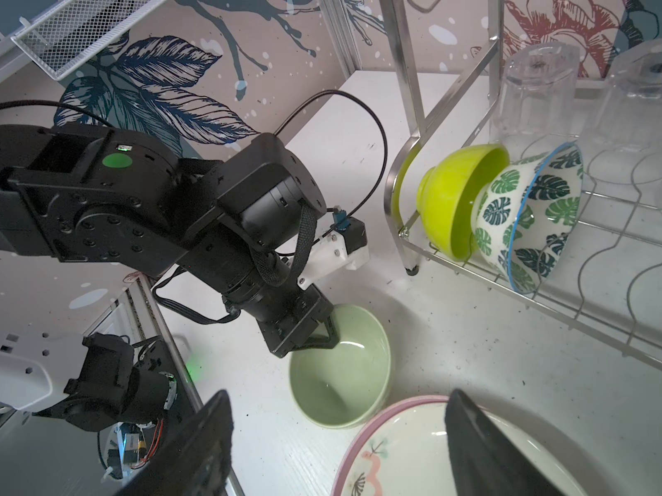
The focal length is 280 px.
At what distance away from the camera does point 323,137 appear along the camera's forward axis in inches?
24.91

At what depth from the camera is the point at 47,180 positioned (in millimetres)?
153

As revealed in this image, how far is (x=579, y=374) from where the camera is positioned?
250mm

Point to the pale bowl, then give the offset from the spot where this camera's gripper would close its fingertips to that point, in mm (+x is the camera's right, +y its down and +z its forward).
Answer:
(339, 369), offset (9, 85, 237)

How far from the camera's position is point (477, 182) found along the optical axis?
0.800 feet

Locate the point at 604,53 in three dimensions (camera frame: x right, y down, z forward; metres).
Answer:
(0.419, -0.279, 0.408)

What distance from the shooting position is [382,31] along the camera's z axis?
25.39 inches

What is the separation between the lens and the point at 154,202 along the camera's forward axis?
174 millimetres

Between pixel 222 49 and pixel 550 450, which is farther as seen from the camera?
pixel 222 49

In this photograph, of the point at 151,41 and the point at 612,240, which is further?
the point at 151,41

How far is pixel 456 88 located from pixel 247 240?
0.866 ft

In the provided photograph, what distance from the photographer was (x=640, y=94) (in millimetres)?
217

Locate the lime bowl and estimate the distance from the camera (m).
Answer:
[447, 193], 0.244 m

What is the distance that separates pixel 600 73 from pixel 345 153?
1.415 feet

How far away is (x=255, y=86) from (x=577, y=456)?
2.515 feet

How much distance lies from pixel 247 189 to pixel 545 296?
31.4 centimetres

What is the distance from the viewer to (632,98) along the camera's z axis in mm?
222

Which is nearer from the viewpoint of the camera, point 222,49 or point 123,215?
point 123,215

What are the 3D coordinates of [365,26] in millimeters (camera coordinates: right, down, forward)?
(86, -503, 666)
